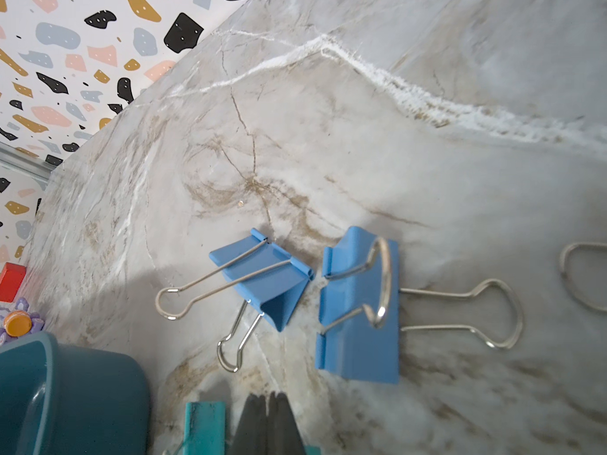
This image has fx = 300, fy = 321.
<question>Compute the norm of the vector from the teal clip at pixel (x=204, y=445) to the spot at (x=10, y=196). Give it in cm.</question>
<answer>76.7 centimetres</answer>
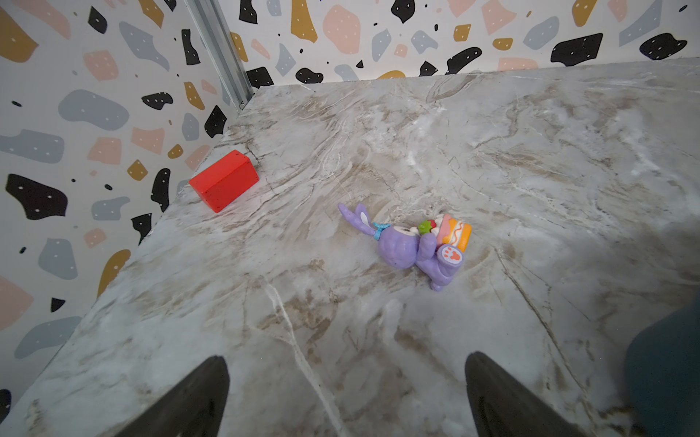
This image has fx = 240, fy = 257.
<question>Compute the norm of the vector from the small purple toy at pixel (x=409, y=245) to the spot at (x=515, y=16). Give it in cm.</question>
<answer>37.7 centimetres</answer>
